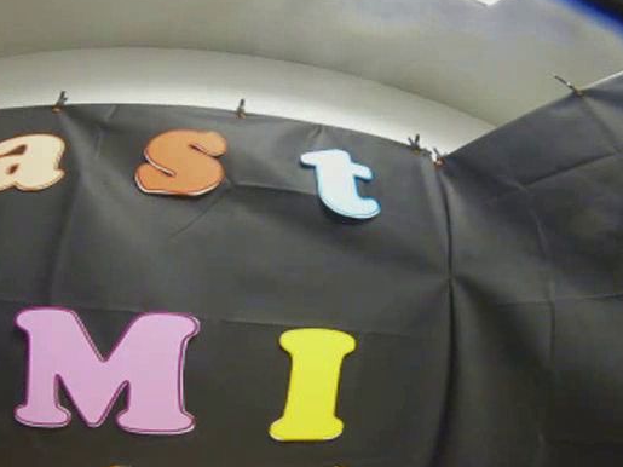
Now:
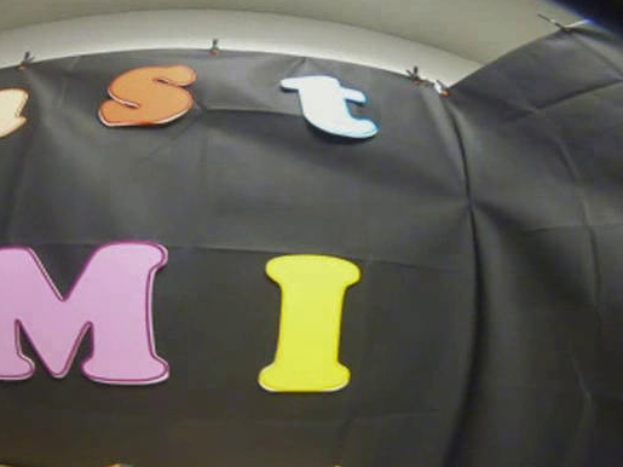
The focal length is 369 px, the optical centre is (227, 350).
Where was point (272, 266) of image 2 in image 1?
[286, 338]
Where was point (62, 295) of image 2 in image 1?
[102, 357]
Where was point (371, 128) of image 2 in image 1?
[374, 208]
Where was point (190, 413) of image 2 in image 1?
[209, 457]
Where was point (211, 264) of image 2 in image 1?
[234, 334]
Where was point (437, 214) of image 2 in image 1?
[422, 289]
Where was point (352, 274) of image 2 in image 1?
[349, 344]
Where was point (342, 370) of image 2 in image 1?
[338, 423]
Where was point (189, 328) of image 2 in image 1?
[212, 388]
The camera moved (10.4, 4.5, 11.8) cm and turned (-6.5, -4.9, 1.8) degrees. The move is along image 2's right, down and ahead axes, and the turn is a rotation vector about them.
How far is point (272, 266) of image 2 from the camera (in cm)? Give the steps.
Match in image 1: (286, 338)
Lens distortion: too large to triangulate
Depth ≈ 62.1 cm
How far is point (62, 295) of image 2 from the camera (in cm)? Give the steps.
Match in image 1: (102, 357)
Lens distortion: too large to triangulate
Depth ≈ 60.6 cm
